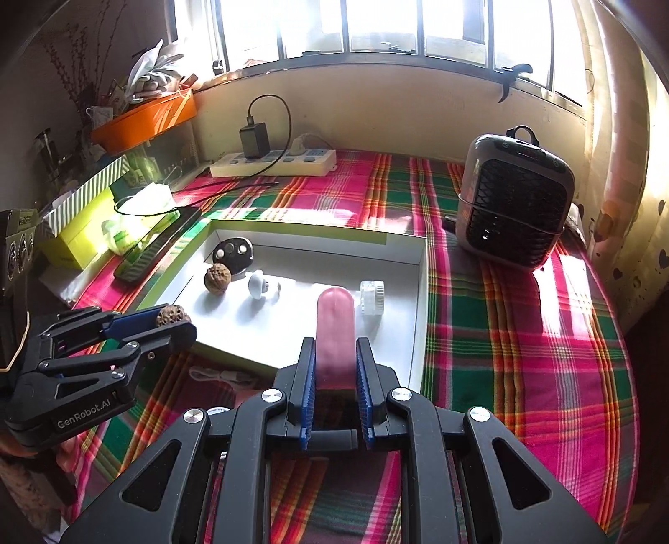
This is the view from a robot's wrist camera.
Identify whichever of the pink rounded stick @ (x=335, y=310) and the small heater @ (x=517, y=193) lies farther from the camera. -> small heater
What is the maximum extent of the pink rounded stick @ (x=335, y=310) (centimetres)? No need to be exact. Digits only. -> 5
